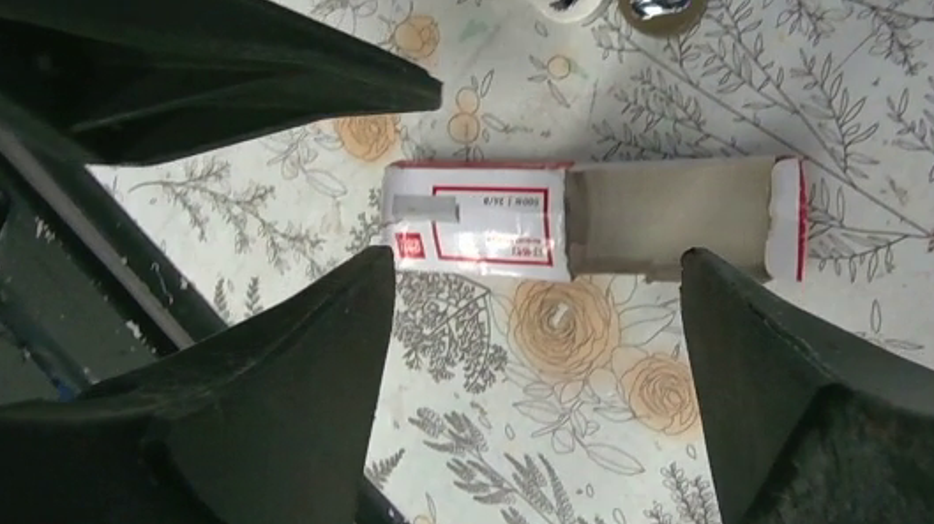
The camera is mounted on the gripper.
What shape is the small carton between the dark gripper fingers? It is a long, narrow rectangle.
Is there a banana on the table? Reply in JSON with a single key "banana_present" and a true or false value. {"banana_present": false}
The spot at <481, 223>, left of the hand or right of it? Left.
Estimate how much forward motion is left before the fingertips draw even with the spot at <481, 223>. 0.054 m.
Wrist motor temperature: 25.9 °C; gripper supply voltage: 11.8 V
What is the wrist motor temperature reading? 25.9 °C
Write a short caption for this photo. Dark gripper fingers reach toward a small opened cardboard box on a floral-patterned surface.
